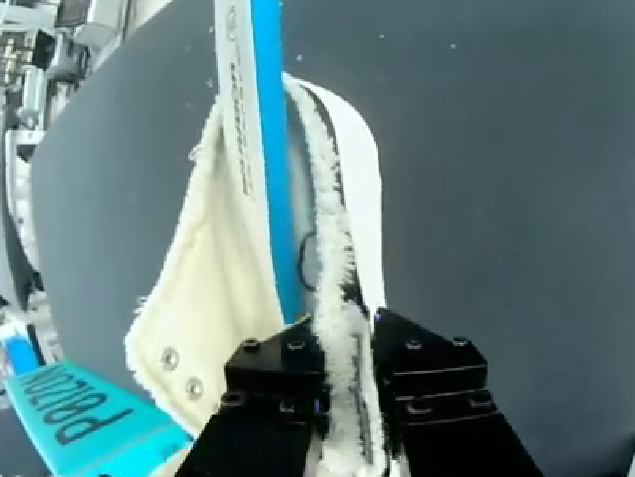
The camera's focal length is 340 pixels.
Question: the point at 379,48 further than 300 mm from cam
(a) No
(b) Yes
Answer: (a) No

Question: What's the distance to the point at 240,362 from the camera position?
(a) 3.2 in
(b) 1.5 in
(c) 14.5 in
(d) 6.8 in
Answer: (a) 3.2 in

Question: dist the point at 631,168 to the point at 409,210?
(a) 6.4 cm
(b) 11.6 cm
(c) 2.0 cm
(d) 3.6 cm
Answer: (b) 11.6 cm

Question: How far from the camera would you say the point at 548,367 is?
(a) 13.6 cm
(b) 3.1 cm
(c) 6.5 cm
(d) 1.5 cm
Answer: (a) 13.6 cm

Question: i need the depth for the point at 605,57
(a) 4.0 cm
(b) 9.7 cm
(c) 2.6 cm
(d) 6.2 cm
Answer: (b) 9.7 cm

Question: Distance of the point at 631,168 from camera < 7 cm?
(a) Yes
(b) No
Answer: (b) No

